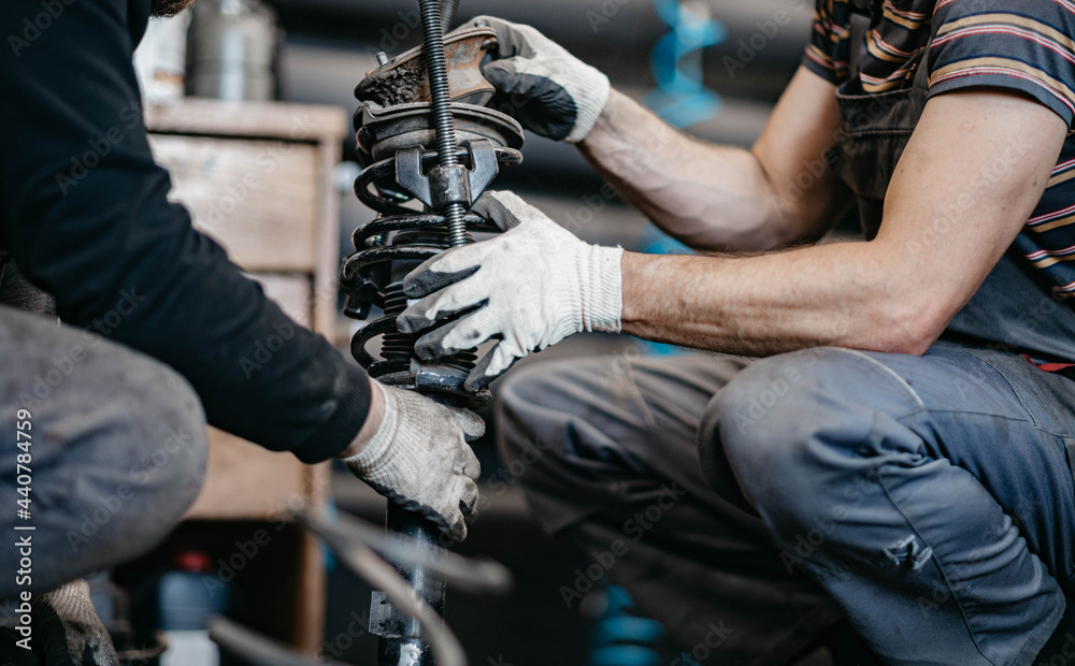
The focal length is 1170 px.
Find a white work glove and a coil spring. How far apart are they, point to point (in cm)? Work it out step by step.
White work glove: pixel (513, 289), depth ≈ 103.9 cm
Coil spring: pixel (395, 262), depth ≈ 105.9 cm
Difference in the image plane ≈ 11.0 cm
Depth difference = 105.9 − 103.9 = 2.0 cm
Total distance = √(difference in the image plane² + depth difference²) = √(11.0² + 2.0²) = 11.2 cm
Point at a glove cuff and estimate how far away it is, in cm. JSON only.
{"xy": [378, 438], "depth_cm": 95.8}
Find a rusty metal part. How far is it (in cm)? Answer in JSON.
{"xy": [416, 80], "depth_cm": 104.6}
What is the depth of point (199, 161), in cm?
146.9
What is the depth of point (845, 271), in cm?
105.8
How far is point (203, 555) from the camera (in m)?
1.572
